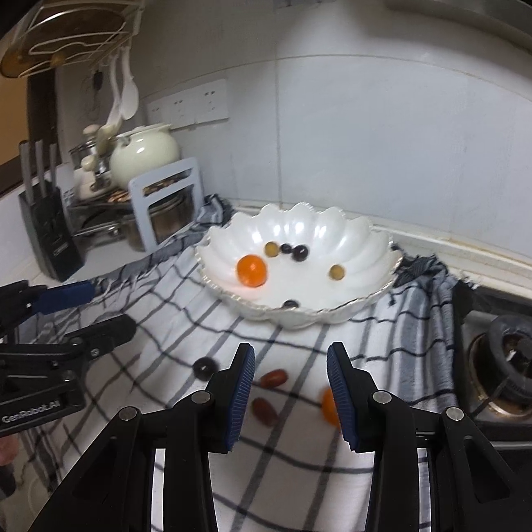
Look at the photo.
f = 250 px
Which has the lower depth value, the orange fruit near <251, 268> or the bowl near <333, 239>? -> the orange fruit
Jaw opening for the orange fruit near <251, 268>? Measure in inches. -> 1.7 in
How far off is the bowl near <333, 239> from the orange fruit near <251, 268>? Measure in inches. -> 6.7 in
